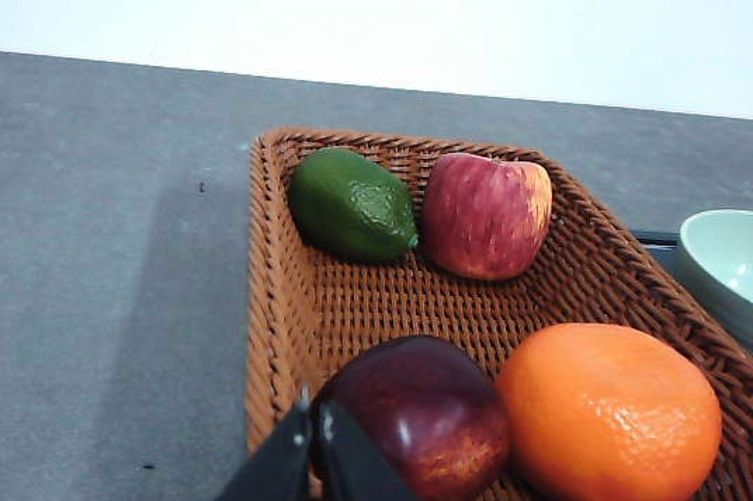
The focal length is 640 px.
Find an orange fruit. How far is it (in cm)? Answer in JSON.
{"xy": [609, 414], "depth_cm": 21.1}
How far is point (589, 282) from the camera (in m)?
0.337
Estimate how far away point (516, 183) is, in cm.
33.6
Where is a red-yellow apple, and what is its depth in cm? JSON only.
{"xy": [486, 214], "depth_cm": 33.5}
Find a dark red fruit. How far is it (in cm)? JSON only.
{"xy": [419, 417], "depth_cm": 19.8}
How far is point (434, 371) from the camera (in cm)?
21.1
